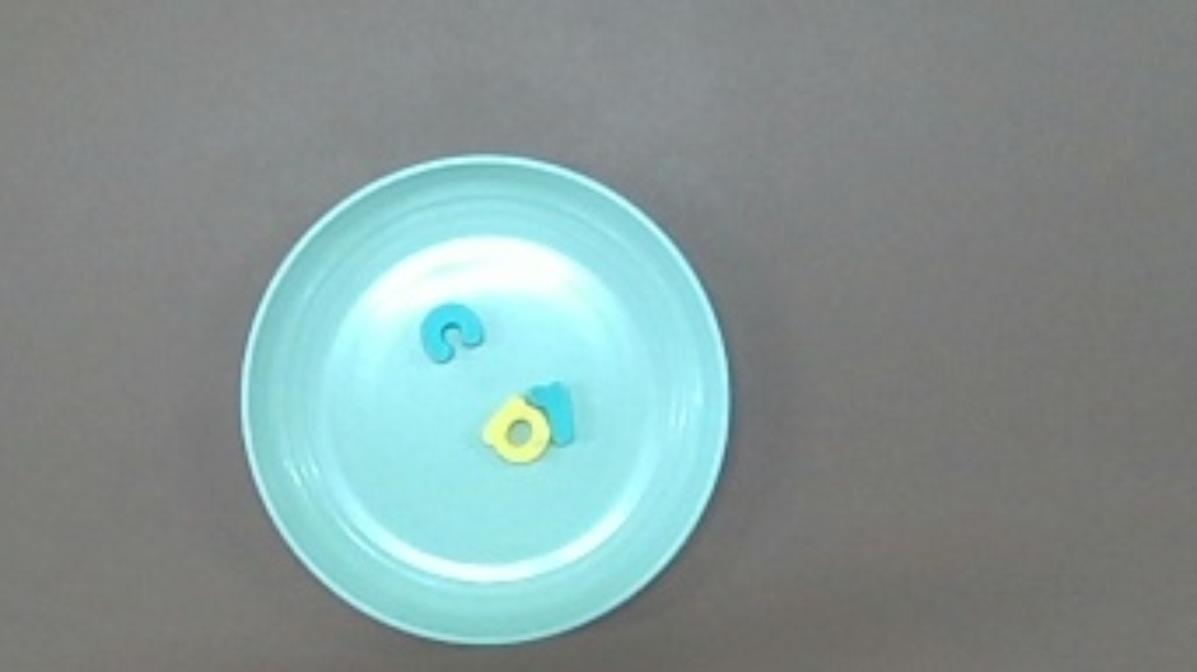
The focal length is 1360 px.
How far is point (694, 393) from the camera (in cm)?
54.9
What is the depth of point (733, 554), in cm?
57.5
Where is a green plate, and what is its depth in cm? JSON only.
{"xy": [481, 355], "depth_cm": 56.1}
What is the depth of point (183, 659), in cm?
59.3
